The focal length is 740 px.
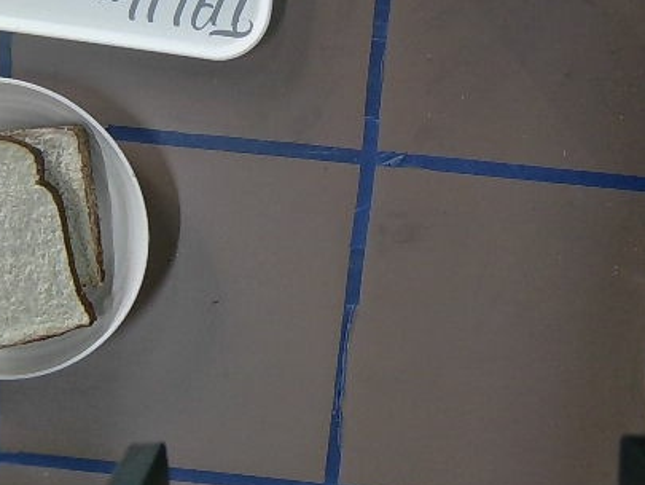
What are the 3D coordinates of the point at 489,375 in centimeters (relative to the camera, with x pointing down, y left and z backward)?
(9.1, -11.5, -51.7)

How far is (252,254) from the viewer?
0.506 metres

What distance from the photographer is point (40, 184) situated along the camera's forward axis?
0.468m

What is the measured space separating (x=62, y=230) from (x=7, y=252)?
0.037 meters

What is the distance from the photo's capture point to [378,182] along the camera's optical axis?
49.2 cm

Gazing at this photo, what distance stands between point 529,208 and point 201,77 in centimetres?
23.4

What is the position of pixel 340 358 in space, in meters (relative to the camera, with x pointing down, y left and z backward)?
(0.079, -0.012, -0.519)

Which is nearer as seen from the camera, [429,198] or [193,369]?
[429,198]

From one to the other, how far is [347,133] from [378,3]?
0.280 feet

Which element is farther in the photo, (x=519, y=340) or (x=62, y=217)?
(x=519, y=340)

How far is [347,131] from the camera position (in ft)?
1.593

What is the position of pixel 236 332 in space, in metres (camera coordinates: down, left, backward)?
(0.062, 0.059, -0.518)

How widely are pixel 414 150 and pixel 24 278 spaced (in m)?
0.264

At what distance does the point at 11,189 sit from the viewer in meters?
0.467

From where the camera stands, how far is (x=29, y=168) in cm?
46.6

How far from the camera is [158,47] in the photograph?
468mm

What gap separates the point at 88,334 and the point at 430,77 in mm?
286

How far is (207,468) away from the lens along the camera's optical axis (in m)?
0.540

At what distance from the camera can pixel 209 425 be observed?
533 millimetres

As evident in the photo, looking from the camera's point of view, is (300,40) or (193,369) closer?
(300,40)

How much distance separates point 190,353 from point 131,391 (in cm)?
5.1
